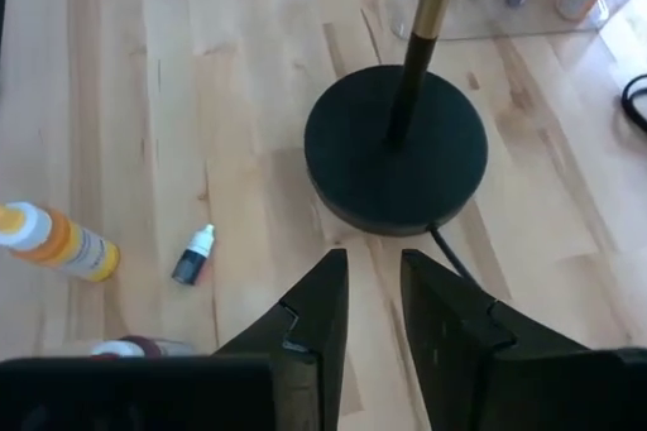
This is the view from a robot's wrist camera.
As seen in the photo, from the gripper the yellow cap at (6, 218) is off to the left.
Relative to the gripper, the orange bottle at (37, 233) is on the left.
